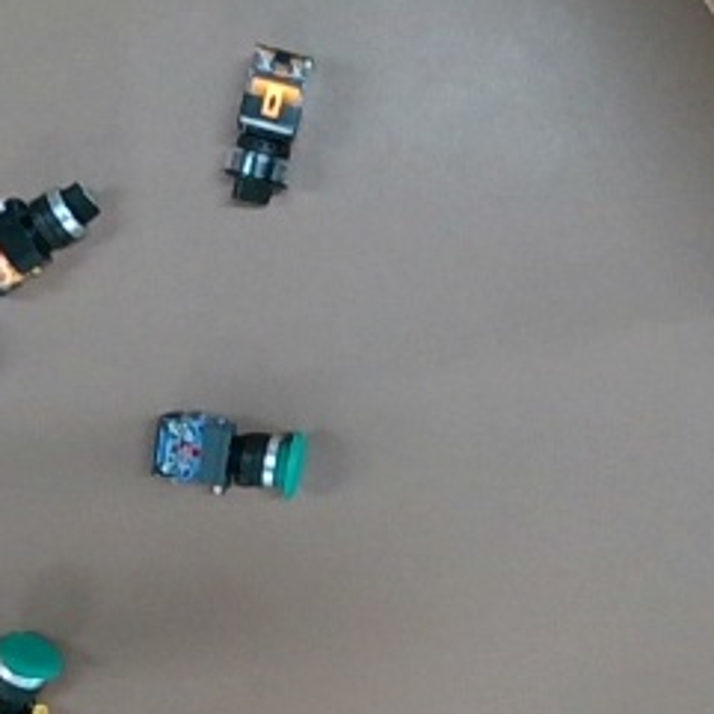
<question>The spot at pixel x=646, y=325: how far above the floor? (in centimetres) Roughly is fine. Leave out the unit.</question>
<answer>0</answer>
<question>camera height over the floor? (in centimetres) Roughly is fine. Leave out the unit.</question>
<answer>63</answer>
